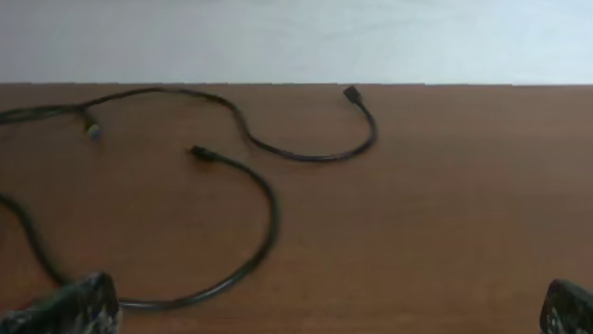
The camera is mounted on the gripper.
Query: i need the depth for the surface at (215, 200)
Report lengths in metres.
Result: Roughly 0.413 metres from the viewpoint.
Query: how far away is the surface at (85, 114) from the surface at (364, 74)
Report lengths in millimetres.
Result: 363 millimetres
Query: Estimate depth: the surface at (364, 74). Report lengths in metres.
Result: Looks like 0.611 metres.
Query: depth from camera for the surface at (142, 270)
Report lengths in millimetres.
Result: Depth: 345 millimetres.
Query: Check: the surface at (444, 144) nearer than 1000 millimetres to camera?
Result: yes
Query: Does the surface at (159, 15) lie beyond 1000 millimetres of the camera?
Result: no
